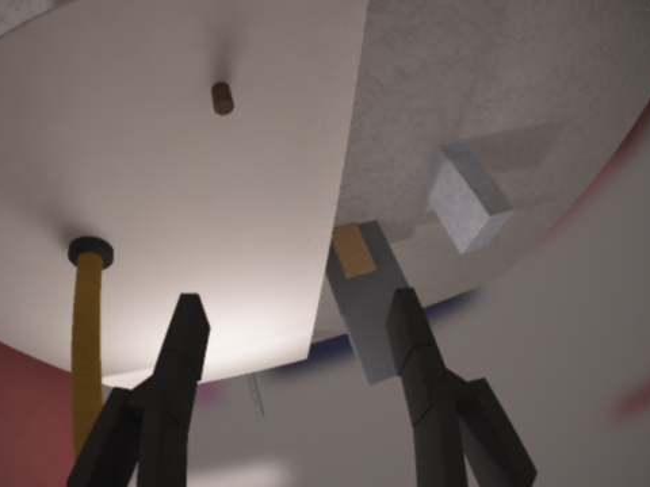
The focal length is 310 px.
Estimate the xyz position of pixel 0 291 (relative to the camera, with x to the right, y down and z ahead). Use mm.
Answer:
(-720, 110, 426)

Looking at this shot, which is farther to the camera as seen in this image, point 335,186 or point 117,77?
point 335,186

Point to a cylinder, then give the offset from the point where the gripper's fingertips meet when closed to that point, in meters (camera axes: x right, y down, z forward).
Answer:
[222, 98], offset (-0.094, -0.185, 0.160)

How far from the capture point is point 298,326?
117.1 centimetres

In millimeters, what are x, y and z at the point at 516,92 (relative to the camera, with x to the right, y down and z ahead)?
(1167, -890, 1499)

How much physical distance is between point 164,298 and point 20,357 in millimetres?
785

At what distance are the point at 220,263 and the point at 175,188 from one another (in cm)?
24.1

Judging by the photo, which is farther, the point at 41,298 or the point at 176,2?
the point at 41,298

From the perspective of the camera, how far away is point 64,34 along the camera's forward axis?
0.613 ft

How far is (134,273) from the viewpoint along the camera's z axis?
562mm

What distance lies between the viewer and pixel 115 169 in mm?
355

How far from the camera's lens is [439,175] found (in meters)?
1.765

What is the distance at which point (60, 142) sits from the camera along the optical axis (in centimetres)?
28.1

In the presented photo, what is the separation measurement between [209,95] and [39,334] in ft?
2.903

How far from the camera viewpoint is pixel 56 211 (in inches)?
14.10

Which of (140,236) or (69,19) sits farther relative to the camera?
(140,236)

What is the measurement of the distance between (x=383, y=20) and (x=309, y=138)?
915 mm

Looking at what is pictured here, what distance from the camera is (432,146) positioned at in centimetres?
170.4
